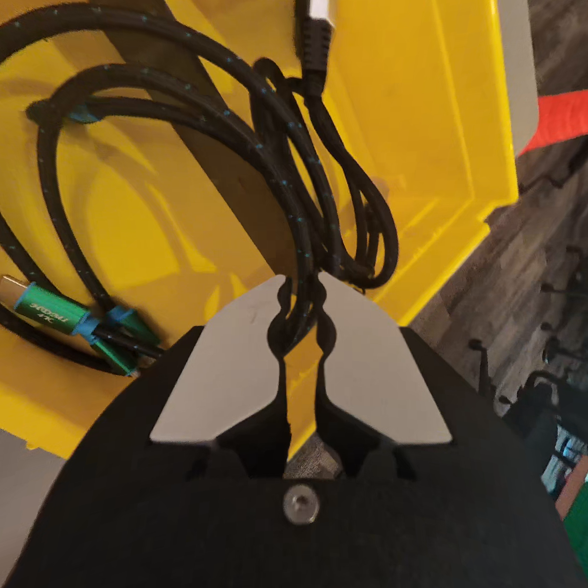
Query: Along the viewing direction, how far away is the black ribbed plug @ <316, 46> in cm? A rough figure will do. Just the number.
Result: 14
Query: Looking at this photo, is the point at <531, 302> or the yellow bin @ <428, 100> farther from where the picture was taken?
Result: point at <531, 302>
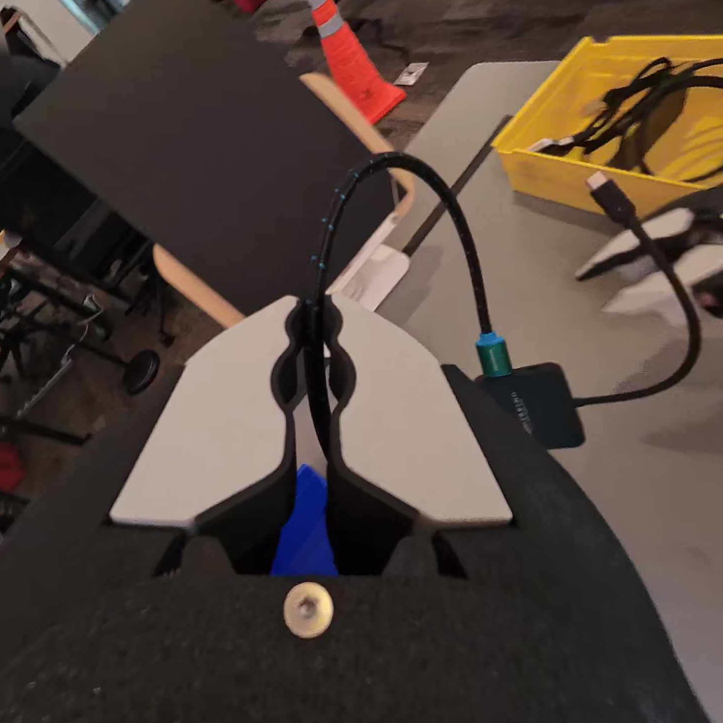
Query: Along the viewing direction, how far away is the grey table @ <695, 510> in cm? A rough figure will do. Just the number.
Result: 44
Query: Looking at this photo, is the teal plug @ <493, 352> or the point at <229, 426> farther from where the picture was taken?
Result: teal plug @ <493, 352>
